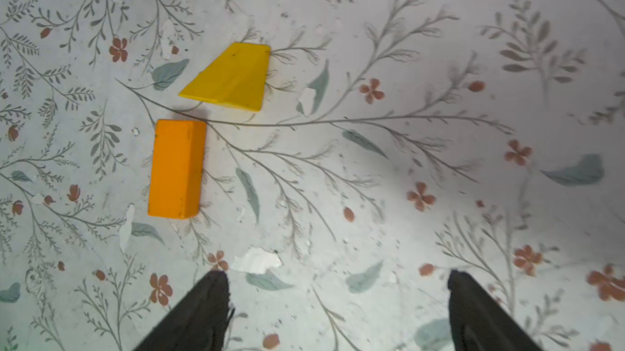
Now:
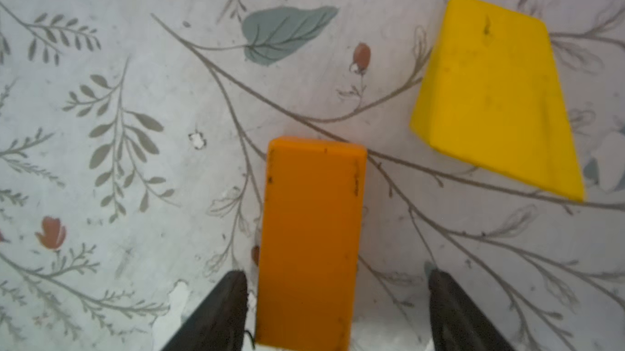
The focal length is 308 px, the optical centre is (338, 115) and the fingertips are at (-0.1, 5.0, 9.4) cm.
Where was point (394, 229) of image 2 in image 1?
[221, 155]
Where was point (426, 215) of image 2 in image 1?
[233, 145]
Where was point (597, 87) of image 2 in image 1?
[296, 69]
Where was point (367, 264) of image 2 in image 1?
[210, 174]
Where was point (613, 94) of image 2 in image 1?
[302, 71]
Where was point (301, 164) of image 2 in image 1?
[167, 128]
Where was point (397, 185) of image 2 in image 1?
[220, 133]
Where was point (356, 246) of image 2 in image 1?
[202, 165]
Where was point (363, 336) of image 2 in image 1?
[212, 213]
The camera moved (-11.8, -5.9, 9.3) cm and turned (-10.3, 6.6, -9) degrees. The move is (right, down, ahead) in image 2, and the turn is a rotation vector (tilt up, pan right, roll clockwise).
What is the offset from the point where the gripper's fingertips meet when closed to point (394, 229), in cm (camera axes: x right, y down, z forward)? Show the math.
Match in image 1: (221, 155)
Lens distortion: small
With the camera's turn undone = (221, 155) rotated by (10.3, -6.6, 9) degrees = (178, 78)
Shift in x = 178 - 394 = -216 px
Pixels from centre = 178 - 338 = -160 px
Depth = (focal length * move right - pixels from centre * move ahead) / shift = (308 * (-11.8) - (-160) * 9.3) / (-216) = (-3634.4 - (-1488)) / (-216) = -2146.4 / (-216) = 9.9 cm
Right of the camera: about 1.8 cm
Down from the camera: about 3.4 cm
From the fingertips = (right, down, depth) - fingertips = (1.8, 3.4, 9.9) - (-0.1, 5.0, 9.4) = (1.9, -1.6, 0.5) cm
Is that point where the fingertips would close? maybe
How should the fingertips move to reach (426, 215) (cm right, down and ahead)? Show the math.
Match in image 1: (233, 145)
Lens distortion: small
With the camera's turn undone = (233, 145) rotated by (10.3, -6.6, 9) degrees = (192, 69)
Shift in x = 192 - 426 = -234 px
Pixels from centre = 192 - 338 = -146 px
Depth = (focal length * move right - pixels from centre * move ahead) / shift = (308 * (-11.8) - (-146) * 9.3) / (-234) = (-3634.4 - (-1357.8)) / (-234) = -2276.6 / (-234) = 9.7 cm
Right of the camera: about 2.8 cm
Down from the camera: about 3.0 cm
From the fingertips = (right, down, depth) - fingertips = (2.8, 3.0, 9.7) - (-0.1, 5.0, 9.4) = (2.9, -2.0, 0.3) cm
Is that point where the fingertips would close? maybe
